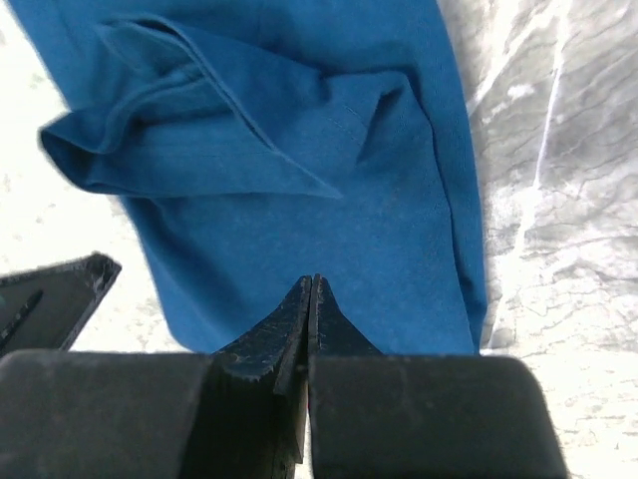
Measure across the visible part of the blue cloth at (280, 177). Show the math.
Real span ≈ 20.0 cm
Opposite edges: (67, 177), (475, 177)
Span in pixels = 475 − 67 = 408 px
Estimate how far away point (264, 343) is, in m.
0.08
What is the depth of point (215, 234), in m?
0.23
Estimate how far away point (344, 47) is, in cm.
15.7
